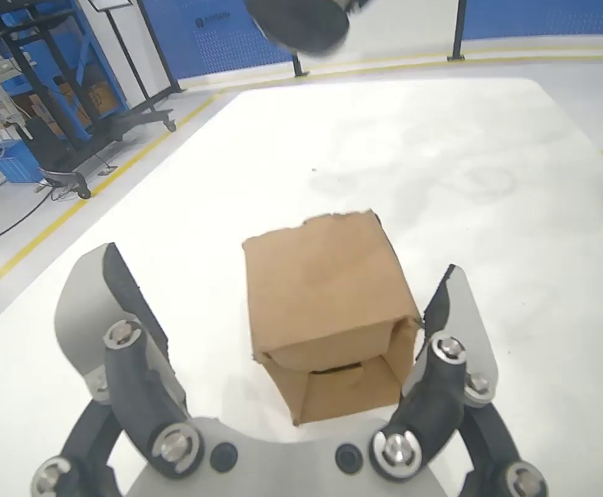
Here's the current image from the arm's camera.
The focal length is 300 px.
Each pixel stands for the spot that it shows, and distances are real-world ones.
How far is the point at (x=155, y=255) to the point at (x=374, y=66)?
303.8 centimeters
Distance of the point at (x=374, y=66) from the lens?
268.9 centimeters
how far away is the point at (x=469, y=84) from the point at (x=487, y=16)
260.5 centimeters
